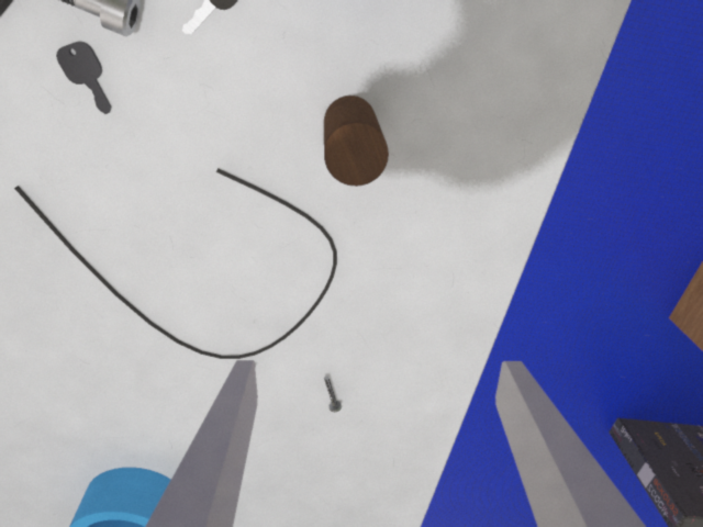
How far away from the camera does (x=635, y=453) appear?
1523 millimetres

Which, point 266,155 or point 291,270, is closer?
point 266,155

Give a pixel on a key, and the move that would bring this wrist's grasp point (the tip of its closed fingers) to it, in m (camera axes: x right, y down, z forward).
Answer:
(205, 12), offset (-0.095, -0.184, 0.155)

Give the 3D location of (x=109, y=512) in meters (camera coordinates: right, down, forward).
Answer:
(-0.220, 0.226, 0.455)

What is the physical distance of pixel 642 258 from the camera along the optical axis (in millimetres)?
1328

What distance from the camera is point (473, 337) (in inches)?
17.21

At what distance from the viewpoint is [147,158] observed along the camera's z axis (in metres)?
0.345

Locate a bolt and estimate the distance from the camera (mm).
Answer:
(334, 403), 456 mm

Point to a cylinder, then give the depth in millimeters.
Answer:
[354,142], 272 millimeters

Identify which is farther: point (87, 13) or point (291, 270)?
point (291, 270)

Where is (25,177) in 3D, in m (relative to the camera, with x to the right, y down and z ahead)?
(-0.226, -0.060, 0.347)

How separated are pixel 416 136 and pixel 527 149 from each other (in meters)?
0.081

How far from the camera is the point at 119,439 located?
0.477 metres

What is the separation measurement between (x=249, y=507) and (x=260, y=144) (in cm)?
39.7

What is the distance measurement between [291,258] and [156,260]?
0.338ft

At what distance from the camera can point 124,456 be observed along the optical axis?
19.23 inches

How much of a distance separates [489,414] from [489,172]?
1.384 metres

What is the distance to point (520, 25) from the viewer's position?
315 millimetres

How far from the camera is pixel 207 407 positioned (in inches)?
18.20

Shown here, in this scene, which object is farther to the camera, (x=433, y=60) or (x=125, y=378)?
(x=125, y=378)
